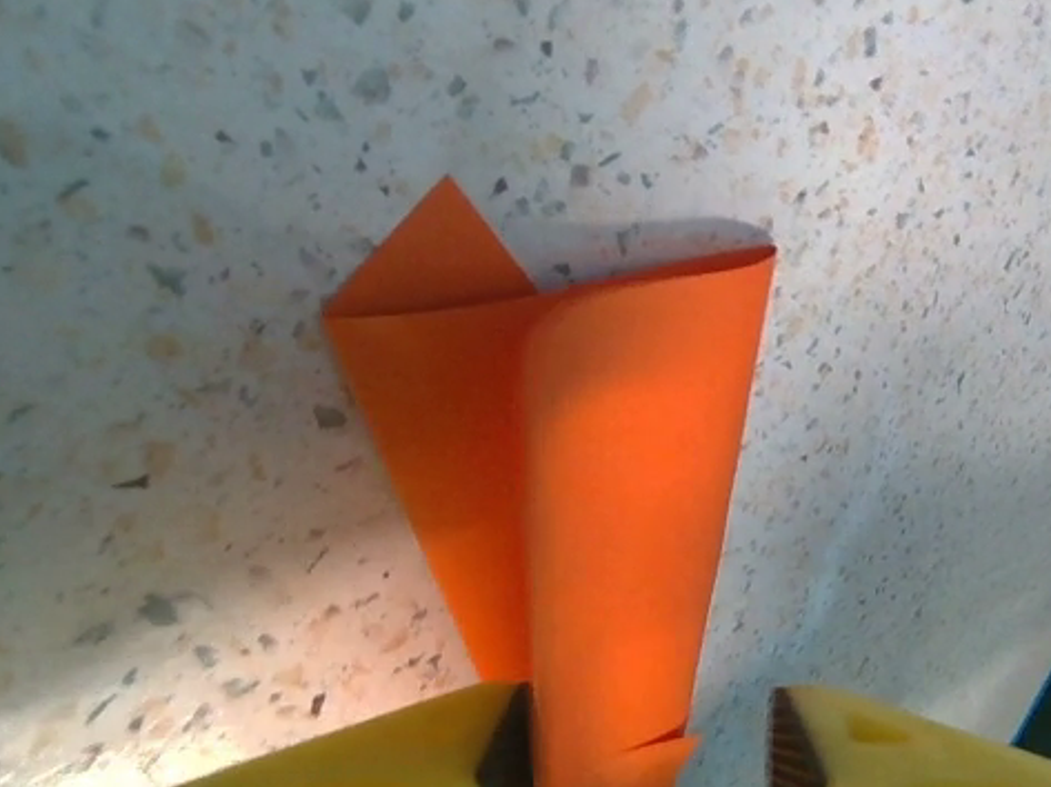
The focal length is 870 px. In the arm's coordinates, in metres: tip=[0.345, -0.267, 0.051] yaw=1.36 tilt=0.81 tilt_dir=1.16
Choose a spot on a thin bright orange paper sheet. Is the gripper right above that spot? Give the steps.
Thin bright orange paper sheet: at (558, 432)
Going straight down, the gripper lands at: (452, 553)
Offset right in the image: about 0.018 m
Offset up in the image: about 0.011 m
Image right, in the arm's axes = (cos(yaw), sin(yaw)) = (cos(1.36), sin(1.36)) = (0.209, 0.978)
Image up, in the arm's axes = (-sin(yaw), cos(yaw)) = (-0.978, 0.209)
Move = offset right * image right + offset up * image up = 0.018 * (0.209, 0.978) + 0.011 * (-0.978, 0.209) = (-0.007, 0.020) m
Target = tip + move = (0.345, -0.267) + (-0.007, 0.020) = (0.338, -0.247) m
Length of the move = sqrt((-0.007)^2 + 0.020^2) = 0.021 m
Lined up (within 0.02 m)? 0.021 >= 0.02, so no
